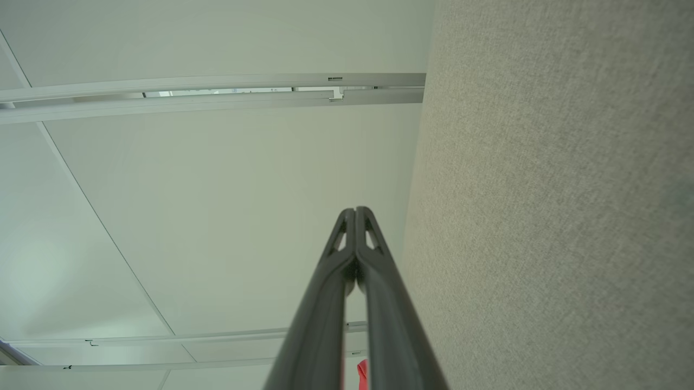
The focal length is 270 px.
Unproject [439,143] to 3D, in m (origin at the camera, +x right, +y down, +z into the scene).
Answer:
(0.116, -0.063, 0.334)

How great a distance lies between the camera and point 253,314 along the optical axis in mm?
1090

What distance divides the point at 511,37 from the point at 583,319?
19.2 cm

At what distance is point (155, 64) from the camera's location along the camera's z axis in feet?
2.045

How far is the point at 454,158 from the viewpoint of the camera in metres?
0.292

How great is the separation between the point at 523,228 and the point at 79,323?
1.611 m

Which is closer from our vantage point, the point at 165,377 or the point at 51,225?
the point at 51,225

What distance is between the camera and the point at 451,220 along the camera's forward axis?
0.302 m

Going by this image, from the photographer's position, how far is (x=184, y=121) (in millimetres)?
689

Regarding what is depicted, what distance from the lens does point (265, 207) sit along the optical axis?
0.838 meters

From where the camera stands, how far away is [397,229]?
0.913 meters

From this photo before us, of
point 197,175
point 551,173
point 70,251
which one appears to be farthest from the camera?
point 70,251

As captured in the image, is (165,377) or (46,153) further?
(165,377)

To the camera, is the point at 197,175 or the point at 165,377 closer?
the point at 197,175

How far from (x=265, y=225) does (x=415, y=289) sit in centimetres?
56.5

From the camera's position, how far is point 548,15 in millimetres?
158

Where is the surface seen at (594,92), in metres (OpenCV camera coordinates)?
(0.126, -0.052, 0.132)

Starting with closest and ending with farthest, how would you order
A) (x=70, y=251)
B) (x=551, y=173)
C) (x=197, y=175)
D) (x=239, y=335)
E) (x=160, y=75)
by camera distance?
(x=551, y=173), (x=160, y=75), (x=197, y=175), (x=70, y=251), (x=239, y=335)

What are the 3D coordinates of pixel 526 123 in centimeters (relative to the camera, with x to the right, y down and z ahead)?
(12.2, -4.8, 18.0)

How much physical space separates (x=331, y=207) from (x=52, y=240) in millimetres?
942

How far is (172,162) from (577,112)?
33.83 inches

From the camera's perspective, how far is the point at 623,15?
0.115 meters

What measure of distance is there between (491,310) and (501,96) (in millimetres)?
176
